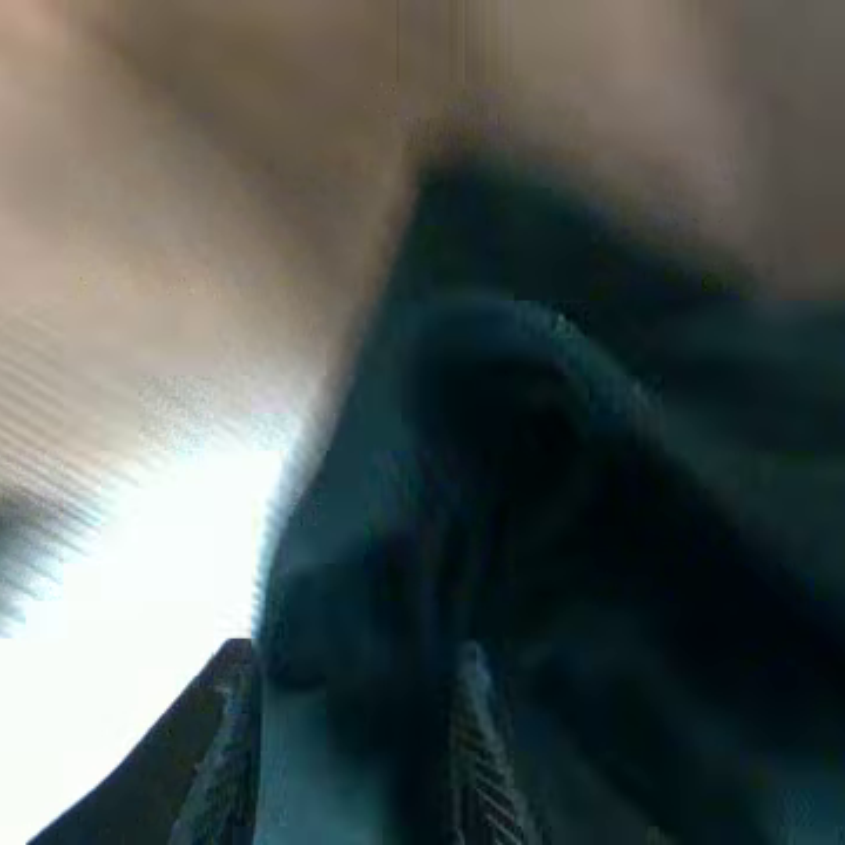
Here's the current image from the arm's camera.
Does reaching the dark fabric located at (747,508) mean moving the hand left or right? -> Confirmed: right.
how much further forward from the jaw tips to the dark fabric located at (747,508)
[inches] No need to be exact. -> 4 inches more.
